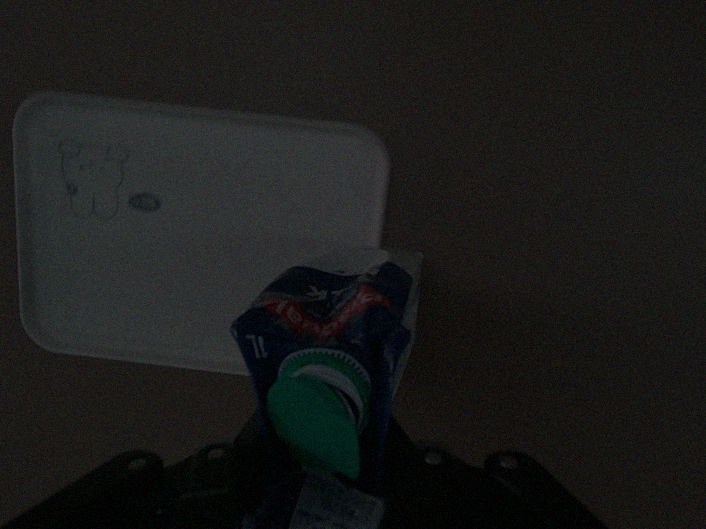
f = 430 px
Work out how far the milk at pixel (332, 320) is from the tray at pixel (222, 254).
24.3 centimetres

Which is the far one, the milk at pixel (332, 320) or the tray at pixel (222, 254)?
The tray

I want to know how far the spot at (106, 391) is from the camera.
38.8 centimetres

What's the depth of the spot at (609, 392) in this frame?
37.5 centimetres

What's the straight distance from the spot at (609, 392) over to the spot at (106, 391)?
45.3 centimetres

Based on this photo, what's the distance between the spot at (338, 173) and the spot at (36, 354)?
31.8 centimetres

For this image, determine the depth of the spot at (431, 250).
35.7 centimetres

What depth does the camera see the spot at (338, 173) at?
34.5 centimetres

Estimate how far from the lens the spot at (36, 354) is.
38.4 centimetres

